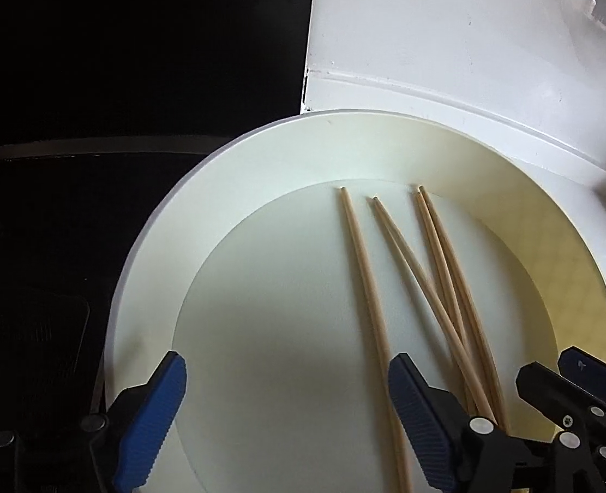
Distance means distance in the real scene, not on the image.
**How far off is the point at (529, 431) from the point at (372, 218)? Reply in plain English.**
Around 18.1 centimeters.

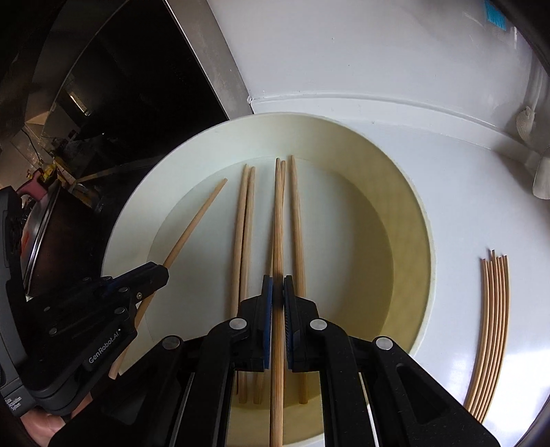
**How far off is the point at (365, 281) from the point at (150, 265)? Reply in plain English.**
Around 17.2 centimeters.

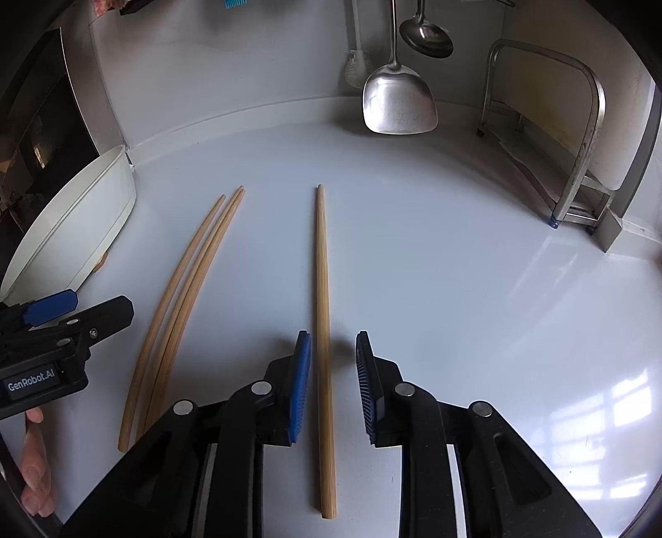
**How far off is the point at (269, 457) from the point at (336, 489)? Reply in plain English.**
Around 3.6 centimeters.

